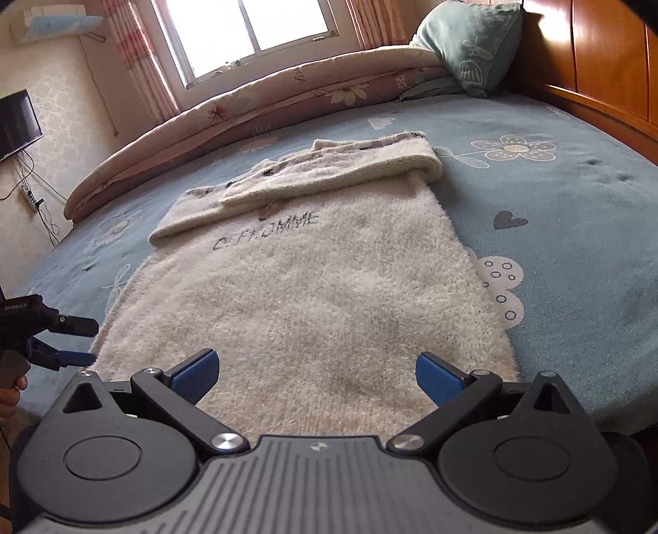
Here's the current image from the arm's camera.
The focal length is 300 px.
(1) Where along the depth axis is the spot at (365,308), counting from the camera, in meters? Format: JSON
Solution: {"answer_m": 0.242}
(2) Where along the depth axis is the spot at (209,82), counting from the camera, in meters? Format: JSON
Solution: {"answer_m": 2.148}
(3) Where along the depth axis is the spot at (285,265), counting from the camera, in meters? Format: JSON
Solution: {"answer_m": 0.319}
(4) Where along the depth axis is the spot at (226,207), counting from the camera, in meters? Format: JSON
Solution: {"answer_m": 0.477}
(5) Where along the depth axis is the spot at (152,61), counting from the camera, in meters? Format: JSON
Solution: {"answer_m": 1.846}
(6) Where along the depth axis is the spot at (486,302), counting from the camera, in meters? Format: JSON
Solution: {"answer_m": 0.202}
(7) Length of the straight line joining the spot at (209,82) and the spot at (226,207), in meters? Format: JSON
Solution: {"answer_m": 2.466}
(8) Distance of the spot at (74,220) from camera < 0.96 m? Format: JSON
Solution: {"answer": false}
